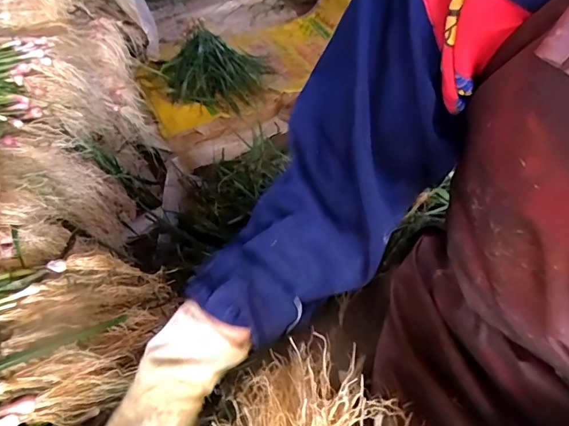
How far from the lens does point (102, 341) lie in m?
0.47

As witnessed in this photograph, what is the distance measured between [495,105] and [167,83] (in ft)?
3.83

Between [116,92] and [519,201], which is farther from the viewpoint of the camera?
[116,92]

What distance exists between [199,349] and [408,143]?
229 millimetres

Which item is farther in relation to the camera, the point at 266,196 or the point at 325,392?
the point at 266,196

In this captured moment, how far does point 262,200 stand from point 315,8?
155.2 cm

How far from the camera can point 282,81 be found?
132.5 centimetres

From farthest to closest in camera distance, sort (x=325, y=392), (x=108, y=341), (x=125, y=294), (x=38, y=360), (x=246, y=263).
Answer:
(x=125, y=294), (x=108, y=341), (x=38, y=360), (x=246, y=263), (x=325, y=392)

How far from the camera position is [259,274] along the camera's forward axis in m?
0.36

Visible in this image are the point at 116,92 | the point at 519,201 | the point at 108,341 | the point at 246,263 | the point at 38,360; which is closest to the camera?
the point at 519,201

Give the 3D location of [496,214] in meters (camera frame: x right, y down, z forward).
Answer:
(0.118, 0.000, 0.252)

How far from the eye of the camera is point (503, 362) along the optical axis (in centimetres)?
35.5

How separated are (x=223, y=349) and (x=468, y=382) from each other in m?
0.20

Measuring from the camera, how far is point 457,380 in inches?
14.81

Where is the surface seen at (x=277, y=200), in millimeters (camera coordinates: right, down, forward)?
(-7, -11, 378)

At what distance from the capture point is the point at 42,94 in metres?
0.68

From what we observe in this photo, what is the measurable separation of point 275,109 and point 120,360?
88.6 centimetres

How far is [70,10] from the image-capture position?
0.81m

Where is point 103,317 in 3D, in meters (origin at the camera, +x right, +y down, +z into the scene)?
(-0.207, 0.118, 0.494)

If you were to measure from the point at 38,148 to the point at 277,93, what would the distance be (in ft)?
2.44

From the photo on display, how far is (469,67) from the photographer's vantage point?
9.10 inches

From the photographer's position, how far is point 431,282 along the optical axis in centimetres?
43.0

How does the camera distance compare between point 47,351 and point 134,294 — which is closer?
point 47,351
